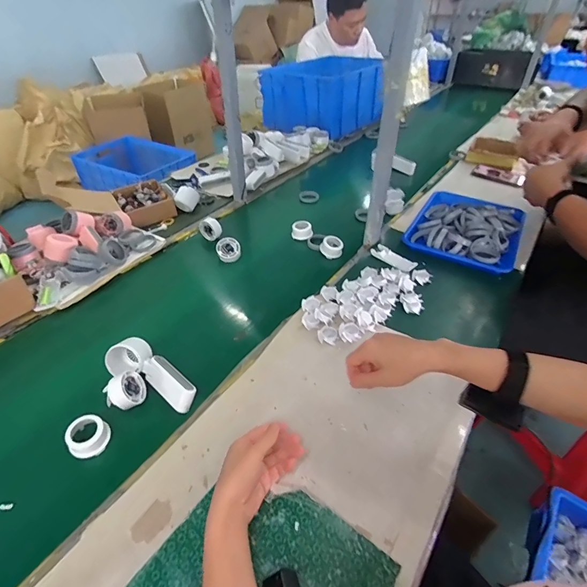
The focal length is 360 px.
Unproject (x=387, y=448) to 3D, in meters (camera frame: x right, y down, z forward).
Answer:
(0.132, 0.217, 0.513)

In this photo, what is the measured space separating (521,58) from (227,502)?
2514mm

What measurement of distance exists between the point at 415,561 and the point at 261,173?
1018 mm

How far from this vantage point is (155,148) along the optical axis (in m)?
2.385

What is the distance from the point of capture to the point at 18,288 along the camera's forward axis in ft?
2.262

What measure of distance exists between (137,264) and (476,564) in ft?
3.883

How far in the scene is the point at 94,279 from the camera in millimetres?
777

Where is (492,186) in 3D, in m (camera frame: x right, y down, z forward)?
(0.640, -0.346, 1.173)

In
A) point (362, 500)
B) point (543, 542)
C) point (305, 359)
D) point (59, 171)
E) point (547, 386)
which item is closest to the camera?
point (547, 386)

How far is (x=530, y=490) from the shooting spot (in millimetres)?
1075

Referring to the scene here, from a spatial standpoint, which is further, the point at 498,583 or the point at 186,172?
the point at 186,172

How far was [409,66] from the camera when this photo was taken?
0.670 metres

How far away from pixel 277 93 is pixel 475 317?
125.2cm

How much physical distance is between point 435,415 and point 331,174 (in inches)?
44.78

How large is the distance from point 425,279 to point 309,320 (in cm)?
28.5

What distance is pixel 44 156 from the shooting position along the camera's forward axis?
2320mm

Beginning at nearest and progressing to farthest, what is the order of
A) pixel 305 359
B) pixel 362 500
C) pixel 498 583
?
pixel 362 500, pixel 305 359, pixel 498 583

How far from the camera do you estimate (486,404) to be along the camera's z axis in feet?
1.428

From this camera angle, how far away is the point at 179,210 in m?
1.014

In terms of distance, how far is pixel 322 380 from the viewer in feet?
1.957

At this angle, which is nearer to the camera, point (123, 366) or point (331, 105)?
point (123, 366)

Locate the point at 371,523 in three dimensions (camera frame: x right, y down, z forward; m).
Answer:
(0.094, 0.275, 0.435)

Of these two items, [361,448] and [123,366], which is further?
[123,366]
